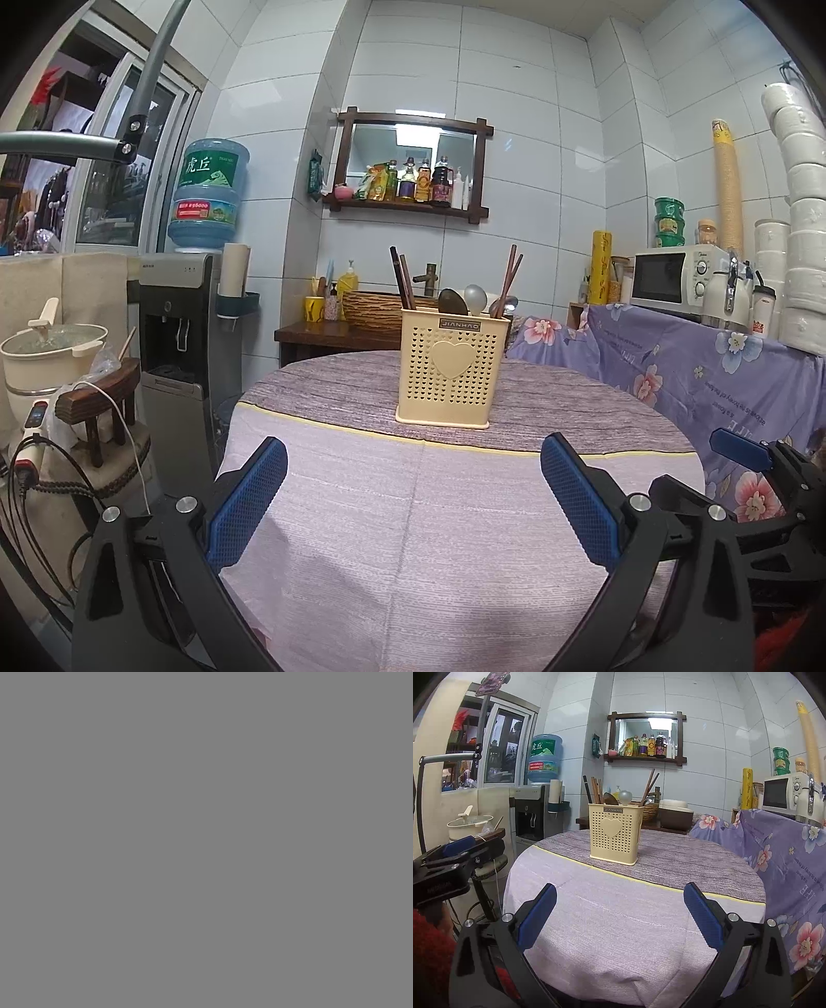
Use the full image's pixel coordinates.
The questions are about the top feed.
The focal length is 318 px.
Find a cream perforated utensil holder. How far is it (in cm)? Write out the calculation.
Location: (451, 369)
Edge pixels: (400, 364), (497, 372)
Size in the image = √((497 - 400)² + (372 - 364)²) = 97 px
Actual size ≈ 13.0 cm
Depth = focal length × actual size / size in the image = 318 × 13.0 / 97 = 42.6 cm
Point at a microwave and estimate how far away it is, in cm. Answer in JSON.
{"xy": [672, 277], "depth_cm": 84.4}
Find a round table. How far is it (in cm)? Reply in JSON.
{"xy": [413, 518], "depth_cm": 23.7}
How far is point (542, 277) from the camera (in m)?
1.466
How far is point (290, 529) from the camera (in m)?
0.202
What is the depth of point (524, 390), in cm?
61.2
